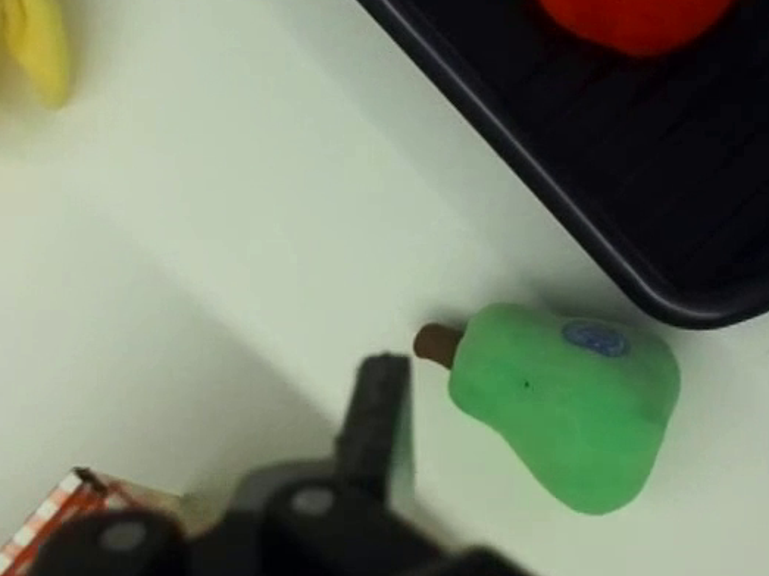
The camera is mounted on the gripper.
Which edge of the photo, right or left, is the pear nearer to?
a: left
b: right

b

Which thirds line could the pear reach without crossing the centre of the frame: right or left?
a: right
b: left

a

